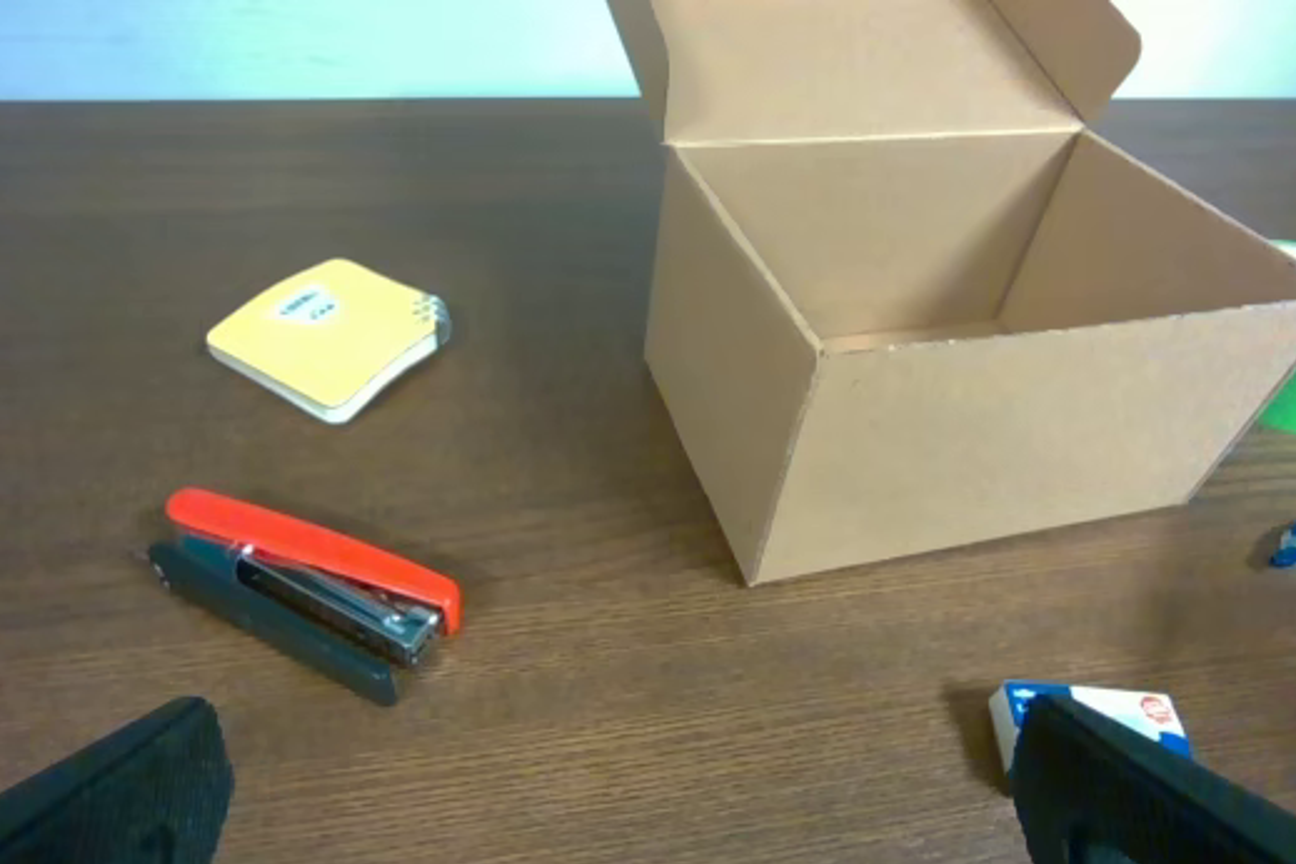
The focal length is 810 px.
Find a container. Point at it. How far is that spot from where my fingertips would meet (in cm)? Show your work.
Where the fingertips would meet: pixel (621, 738), depth ≈ 9.5 cm
Container: pixel (1005, 398), depth ≈ 24.8 cm
Forward = object depth - fingertip depth = 24.8 - 9.5 = 15.3 cm
Right of the fingertips ≈ 11.6 cm
Down from the fingertips ≈ -5.0 cm
Straight-line distance = sqrt(forward^2 + right^2 + down^2) = sqrt(15.3^2 + 11.6^2 + (-5.0)^2) = 19.8 cm
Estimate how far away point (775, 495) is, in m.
0.251
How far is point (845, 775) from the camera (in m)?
0.238
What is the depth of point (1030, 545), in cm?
30.8
